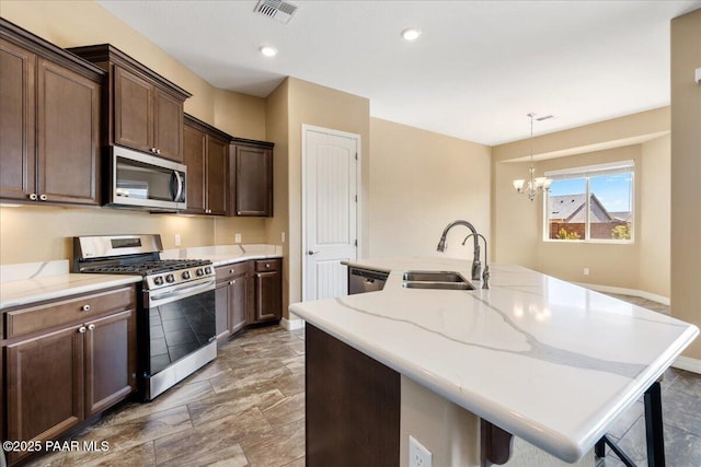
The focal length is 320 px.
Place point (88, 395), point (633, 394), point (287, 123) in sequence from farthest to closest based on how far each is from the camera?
point (287, 123), point (88, 395), point (633, 394)

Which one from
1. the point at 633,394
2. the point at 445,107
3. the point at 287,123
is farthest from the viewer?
the point at 445,107

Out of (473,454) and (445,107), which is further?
(445,107)

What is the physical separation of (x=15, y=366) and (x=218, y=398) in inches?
44.3

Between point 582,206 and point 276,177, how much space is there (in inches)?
233

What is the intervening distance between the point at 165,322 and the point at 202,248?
1489 mm

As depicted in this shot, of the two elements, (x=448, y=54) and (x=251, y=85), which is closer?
(x=448, y=54)

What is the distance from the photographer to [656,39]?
300 cm

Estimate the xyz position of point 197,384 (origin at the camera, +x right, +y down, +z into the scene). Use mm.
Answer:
(-1181, 1168, 2449)

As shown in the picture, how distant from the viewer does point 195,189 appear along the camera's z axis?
3.28 meters

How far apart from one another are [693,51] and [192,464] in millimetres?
4635

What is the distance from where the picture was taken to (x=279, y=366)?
9.02 ft

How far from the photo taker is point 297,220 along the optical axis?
370cm

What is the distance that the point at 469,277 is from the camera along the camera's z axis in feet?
6.41

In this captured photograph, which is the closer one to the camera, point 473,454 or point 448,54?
point 473,454

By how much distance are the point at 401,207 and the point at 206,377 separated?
3.87 meters

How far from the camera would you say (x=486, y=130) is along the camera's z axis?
5.75m

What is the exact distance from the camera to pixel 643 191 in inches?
207

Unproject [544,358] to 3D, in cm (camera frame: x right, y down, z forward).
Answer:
(46, 30, 75)

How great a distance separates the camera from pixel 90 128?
2.15 m

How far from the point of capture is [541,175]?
6.74 m

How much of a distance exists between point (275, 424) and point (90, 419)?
108 cm

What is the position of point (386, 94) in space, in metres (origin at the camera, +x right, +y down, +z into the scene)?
(0.47, -1.84, 4.20)
